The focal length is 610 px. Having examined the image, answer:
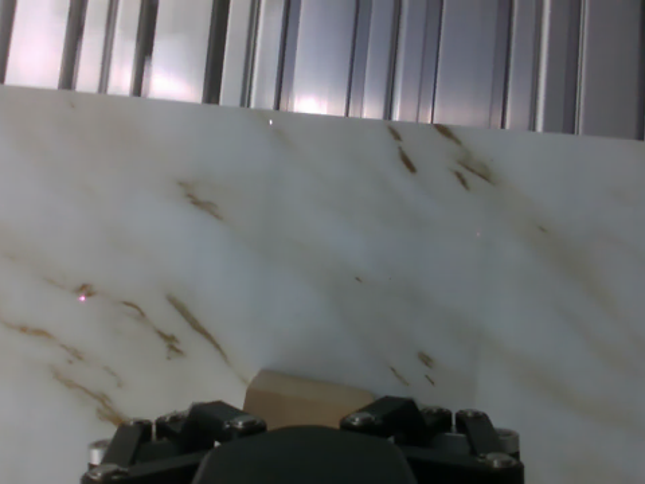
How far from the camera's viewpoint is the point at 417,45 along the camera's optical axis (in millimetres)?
342

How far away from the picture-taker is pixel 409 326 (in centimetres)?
32.5

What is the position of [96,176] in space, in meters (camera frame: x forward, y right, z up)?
(0.331, -0.124, 0.036)

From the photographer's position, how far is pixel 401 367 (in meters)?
0.323

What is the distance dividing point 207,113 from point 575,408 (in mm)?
252

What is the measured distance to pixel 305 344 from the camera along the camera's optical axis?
0.324m

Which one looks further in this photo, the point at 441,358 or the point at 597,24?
the point at 597,24

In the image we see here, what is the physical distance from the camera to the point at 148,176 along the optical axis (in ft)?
1.086

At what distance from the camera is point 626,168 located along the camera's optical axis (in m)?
0.335

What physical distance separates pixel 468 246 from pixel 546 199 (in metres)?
0.050

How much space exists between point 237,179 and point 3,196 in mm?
127

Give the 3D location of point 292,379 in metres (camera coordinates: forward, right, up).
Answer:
(0.310, -0.015, -0.070)

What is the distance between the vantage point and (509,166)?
1.096 ft

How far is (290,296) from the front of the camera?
32.6 centimetres

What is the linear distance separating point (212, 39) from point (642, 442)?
0.317m

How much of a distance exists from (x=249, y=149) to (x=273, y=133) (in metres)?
0.016

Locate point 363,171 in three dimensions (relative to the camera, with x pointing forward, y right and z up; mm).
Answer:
(333, 23, 39)

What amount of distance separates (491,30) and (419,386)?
0.201m

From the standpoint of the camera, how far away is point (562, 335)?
32.6 cm
